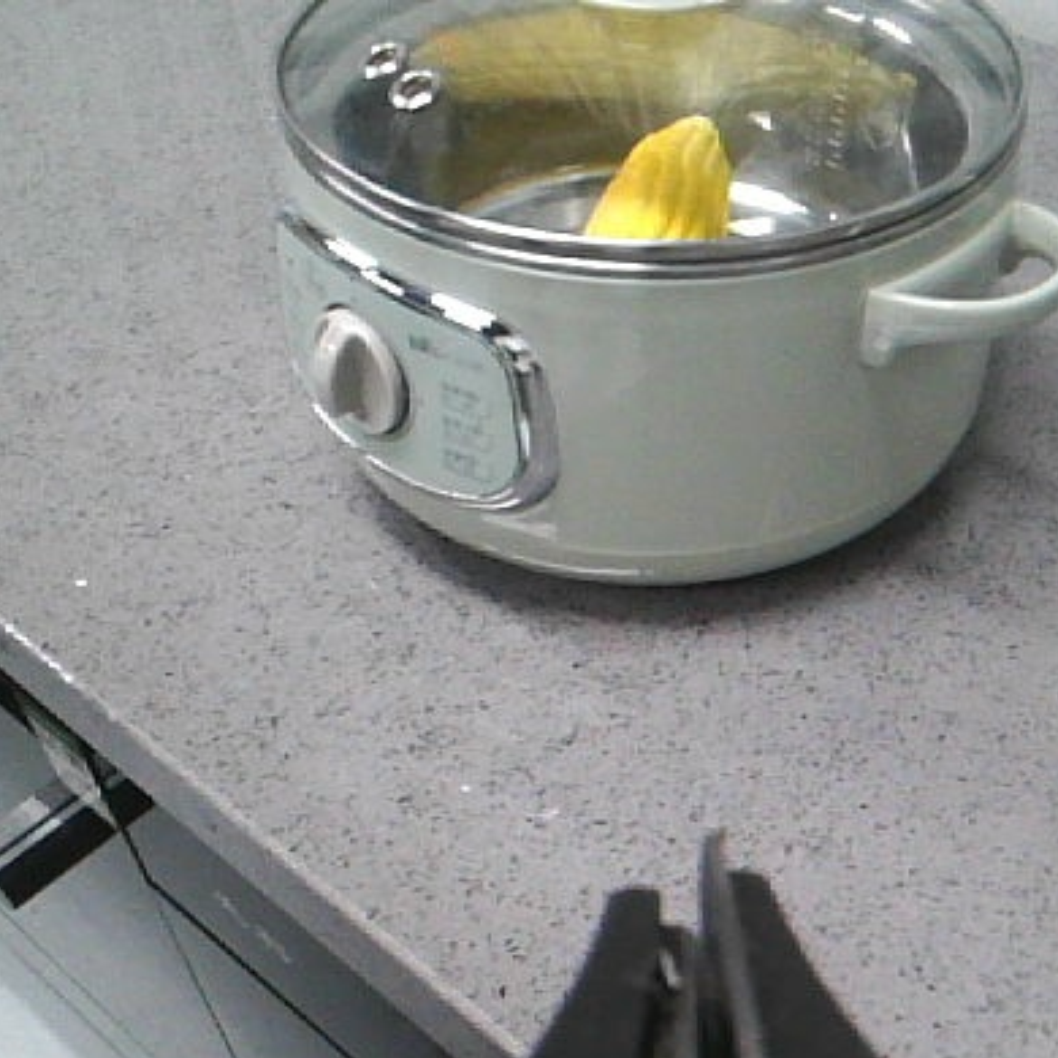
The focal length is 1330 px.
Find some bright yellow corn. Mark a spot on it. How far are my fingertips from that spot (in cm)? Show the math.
Where the fingertips would meet: pixel (701, 985), depth ≈ 11.7 cm
Bright yellow corn: pixel (663, 183), depth ≈ 48.0 cm
Forward = object depth − fingertip depth = 48.0 − 11.7 = 36.3 cm
Right of the fingertips ≈ -0.4 cm
Down from the fingertips ≈ -18.8 cm
Total distance = √(forward² + right² + down²) = √(36.3² + (-0.4)² + (-18.8)²) = 40.9 cm
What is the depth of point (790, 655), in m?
0.440
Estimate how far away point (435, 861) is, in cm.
38.3
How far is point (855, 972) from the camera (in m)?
0.361
